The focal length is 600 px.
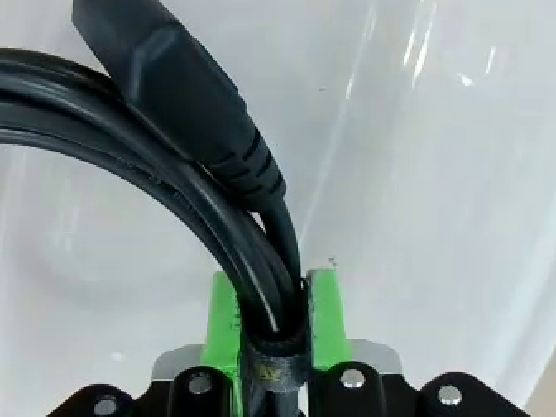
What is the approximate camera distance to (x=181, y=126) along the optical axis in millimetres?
110

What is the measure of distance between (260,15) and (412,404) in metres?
0.155

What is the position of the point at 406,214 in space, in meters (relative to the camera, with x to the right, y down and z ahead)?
(0.056, 0.003, 0.258)

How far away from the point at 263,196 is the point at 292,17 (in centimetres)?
11.2

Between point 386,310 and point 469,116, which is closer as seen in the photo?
point 469,116

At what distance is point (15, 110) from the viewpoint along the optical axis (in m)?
0.114

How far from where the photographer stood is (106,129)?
11.5cm

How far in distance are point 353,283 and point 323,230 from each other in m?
0.032

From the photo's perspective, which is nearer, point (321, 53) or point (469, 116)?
point (321, 53)

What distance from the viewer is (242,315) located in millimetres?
135

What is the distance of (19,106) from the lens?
0.114 metres

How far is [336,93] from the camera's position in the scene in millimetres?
229

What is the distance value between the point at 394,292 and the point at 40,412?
0.583 ft

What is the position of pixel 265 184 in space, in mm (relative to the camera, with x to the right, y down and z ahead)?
(-3, -5, 125)

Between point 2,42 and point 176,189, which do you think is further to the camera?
point 2,42

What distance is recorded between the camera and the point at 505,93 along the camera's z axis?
0.799 ft

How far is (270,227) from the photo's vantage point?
133mm
